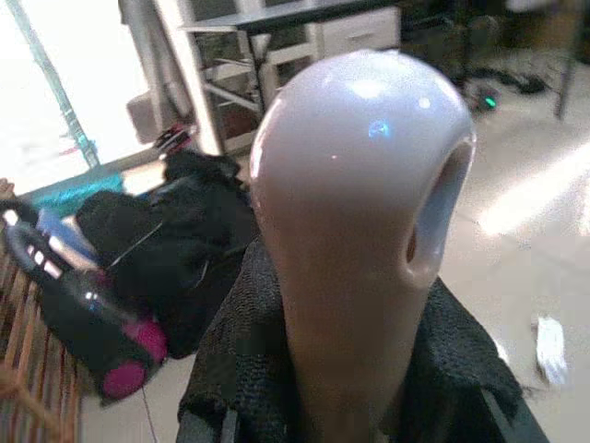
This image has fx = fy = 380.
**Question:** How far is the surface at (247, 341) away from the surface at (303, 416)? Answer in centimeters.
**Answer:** My estimate is 1.6 centimeters.

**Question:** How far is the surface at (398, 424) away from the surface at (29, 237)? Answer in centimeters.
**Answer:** My estimate is 94.0 centimeters.

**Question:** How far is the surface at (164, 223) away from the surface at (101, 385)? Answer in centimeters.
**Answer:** My estimate is 38.2 centimeters.

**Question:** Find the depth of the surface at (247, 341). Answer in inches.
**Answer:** It's 2.4 inches away.

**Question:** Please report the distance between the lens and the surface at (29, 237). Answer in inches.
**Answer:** Roughly 31.6 inches from the viewpoint.

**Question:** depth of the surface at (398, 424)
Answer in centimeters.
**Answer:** Its depth is about 7.3 centimeters.

